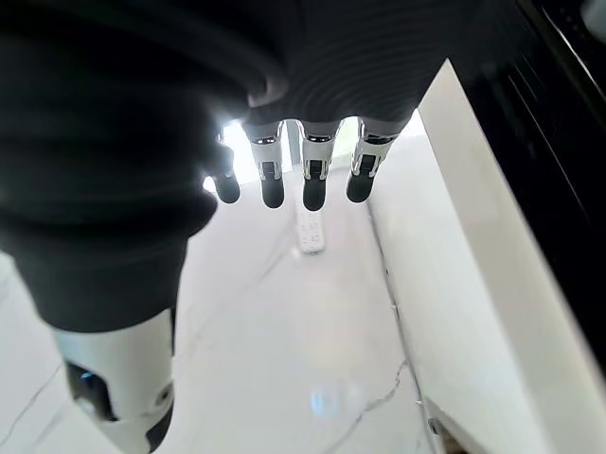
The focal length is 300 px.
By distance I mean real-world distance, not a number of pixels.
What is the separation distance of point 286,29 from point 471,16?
0.044m

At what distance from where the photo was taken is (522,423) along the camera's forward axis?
0.775 ft

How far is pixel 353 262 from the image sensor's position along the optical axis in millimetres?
795

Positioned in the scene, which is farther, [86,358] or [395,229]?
[395,229]

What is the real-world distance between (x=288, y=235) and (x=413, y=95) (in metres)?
0.771

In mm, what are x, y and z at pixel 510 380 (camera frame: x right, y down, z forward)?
(178, 111, 237)

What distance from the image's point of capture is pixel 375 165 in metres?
0.168

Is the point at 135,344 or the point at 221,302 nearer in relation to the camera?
the point at 135,344

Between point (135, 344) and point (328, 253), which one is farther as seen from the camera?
point (328, 253)

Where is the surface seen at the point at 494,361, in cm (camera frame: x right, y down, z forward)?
(18.1, 10.5, 26.1)

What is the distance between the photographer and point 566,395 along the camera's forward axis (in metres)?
0.205

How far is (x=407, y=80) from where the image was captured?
0.280 feet

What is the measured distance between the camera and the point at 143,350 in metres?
0.066

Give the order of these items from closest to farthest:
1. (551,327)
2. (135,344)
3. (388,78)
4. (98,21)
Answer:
(98,21), (135,344), (388,78), (551,327)

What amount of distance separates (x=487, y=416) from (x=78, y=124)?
41.5 centimetres

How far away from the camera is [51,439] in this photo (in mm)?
729

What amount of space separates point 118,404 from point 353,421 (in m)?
0.756

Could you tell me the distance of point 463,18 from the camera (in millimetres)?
67

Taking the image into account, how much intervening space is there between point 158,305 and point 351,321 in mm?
745

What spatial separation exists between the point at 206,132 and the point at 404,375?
30.26 inches

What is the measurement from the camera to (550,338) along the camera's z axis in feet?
0.711

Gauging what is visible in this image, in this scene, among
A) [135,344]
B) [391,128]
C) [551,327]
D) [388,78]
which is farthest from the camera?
[551,327]

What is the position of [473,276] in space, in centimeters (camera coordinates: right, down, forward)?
(15.4, 2.9, 24.8)
